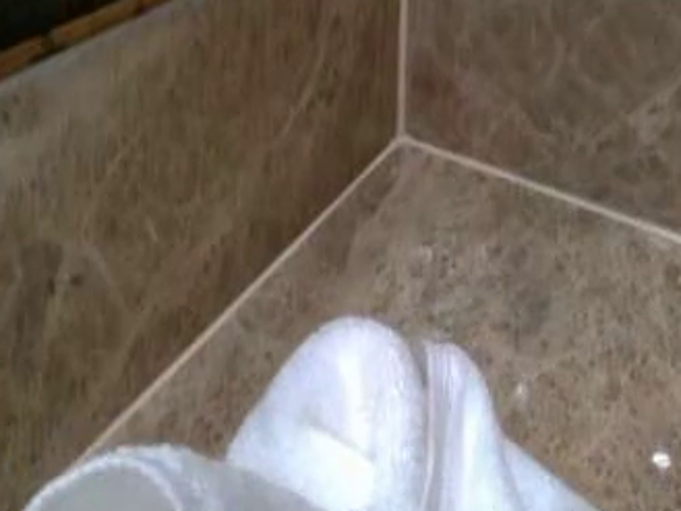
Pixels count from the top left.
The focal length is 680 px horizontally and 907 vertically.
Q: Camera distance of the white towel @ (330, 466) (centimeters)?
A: 20.0
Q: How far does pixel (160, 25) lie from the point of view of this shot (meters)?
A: 0.291
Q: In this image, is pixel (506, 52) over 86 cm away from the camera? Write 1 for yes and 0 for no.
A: 0
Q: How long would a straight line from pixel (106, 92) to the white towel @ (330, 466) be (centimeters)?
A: 14.7
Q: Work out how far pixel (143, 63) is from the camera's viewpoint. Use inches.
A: 11.3
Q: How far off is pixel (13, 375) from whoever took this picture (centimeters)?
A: 26.0
